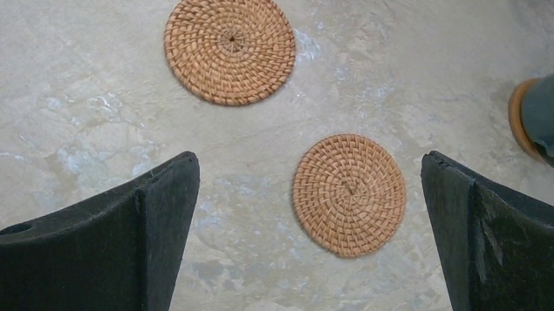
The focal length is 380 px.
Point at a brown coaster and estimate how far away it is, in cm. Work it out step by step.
Location: (229, 39)
Endpoints: (164, 45), (294, 45)
Span in pixels = 294 - 164 = 130 px
Real span: about 10.6 cm
Depth = focal length * real span / span in pixels = 380 * 10.6 / 130 = 31.0 cm
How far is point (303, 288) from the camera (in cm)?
29.0
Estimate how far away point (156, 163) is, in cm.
28.3
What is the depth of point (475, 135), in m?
0.362
